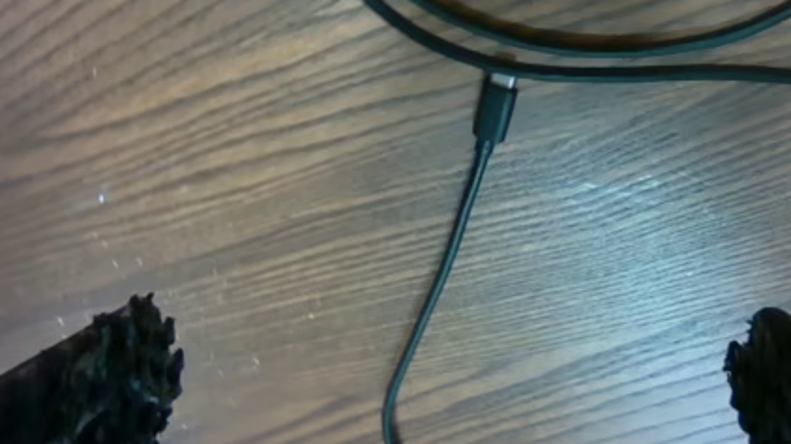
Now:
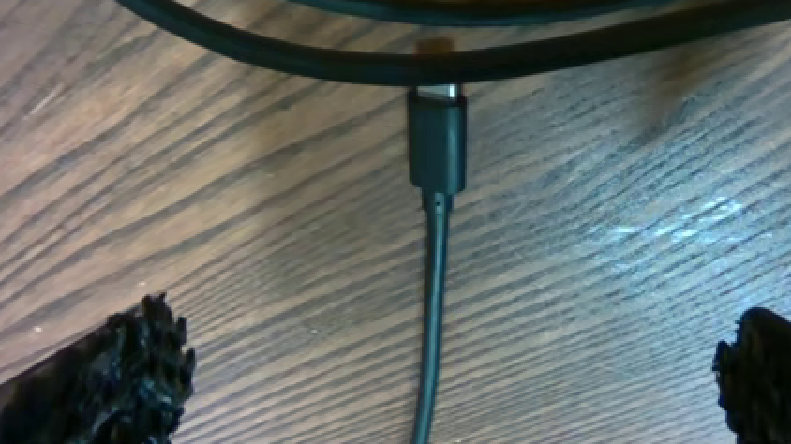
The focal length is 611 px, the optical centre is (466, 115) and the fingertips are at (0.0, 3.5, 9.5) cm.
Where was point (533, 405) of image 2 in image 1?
[507, 294]
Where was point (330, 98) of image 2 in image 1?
[436, 72]
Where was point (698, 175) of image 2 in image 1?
[637, 159]
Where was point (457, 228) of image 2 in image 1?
[490, 167]
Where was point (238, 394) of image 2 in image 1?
[310, 257]
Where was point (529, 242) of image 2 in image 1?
[530, 183]
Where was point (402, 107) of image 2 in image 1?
[477, 87]
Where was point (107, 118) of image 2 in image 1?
[288, 58]
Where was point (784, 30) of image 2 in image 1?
[698, 86]
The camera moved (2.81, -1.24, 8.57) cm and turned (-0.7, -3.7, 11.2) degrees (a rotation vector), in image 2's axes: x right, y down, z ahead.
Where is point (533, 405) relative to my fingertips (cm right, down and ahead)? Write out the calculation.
In image 1: (507, 294)
Lens distortion: small
With the camera's turn undone = (507, 294) rotated by (0.7, 3.7, -11.2) degrees = (580, 272)
Disparity in y = 272 - 405 = -133 px
Pixels from centre = 272 - 115 = 157 px
Depth = (focal length * move down - pixels from centre * move ahead) / disparity = (611 * (-1.24) - 157 * 8.57) / (-133) = (-757.64 - 1345.49) / (-133) = -2103.13 / (-133) = 15.8 cm
Right of the camera = (x - centre x) * depth / focal length = (533 - 466) * 15.8 / 611 = 1.7 cm
Down from the camera = (y - centre y) * depth / focal length = (405 - 115) * 15.8 / 611 = 7.5 cm
From the fingertips = (right, down, depth) - fingertips = (1.7, 7.5, 15.8) - (0.0, 3.5, 9.5) = (1.7, 4.0, 6.3) cm
Is that point where the fingertips would close? no
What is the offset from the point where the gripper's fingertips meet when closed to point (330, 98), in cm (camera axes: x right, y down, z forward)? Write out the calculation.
In image 1: (436, 72)
Lens distortion: small
With the camera's turn undone = (436, 72) rotated by (0.7, 3.7, -11.2) degrees = (467, 67)
Disparity in x = 467 - 330 = 137 px
Pixels from centre = 467 - 466 = 1 px
Depth = (focal length * move right - pixels from centre * move ahead) / disparity = (611 * 2.81 - 1 * 8.57) / 137 = (1716.91 - 8.57) / 137 = 1708.34 / 137 = 12.5 cm
Right of the camera = (x - centre x) * depth / focal length = (330 - 466) * 12.5 / 611 = -2.8 cm
Down from the camera = (y - centre y) * depth / focal length = (98 - 115) * 12.5 / 611 = -0.3 cm
From the fingertips = (right, down, depth) - fingertips = (-2.8, -0.3, 12.5) - (0.0, 3.5, 9.5) = (-2.8, -3.8, 3.0) cm
Is that point where the fingertips would close? no
